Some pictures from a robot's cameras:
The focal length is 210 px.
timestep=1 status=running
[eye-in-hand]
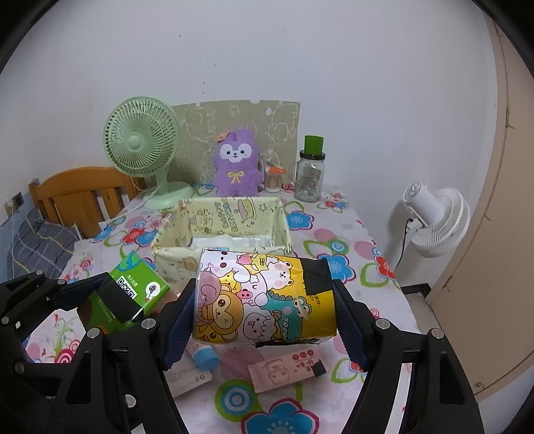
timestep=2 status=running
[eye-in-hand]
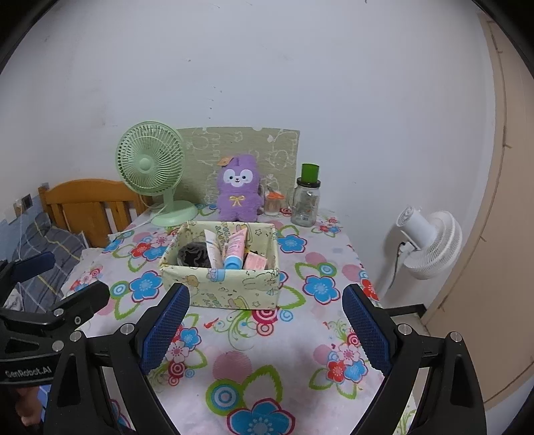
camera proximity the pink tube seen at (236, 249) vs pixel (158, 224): The pink tube seen at (236, 249)
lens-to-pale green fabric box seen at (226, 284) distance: 30.6 centimetres
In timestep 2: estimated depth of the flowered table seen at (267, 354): 27.5 centimetres
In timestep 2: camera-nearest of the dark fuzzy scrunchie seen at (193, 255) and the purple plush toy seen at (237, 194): The dark fuzzy scrunchie
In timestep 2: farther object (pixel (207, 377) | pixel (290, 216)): Pixel (290, 216)
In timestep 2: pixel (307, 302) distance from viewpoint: 37.2 centimetres
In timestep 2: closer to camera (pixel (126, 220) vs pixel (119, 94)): Pixel (119, 94)
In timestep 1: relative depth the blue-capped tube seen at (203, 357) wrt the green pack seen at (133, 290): 9.0 centimetres
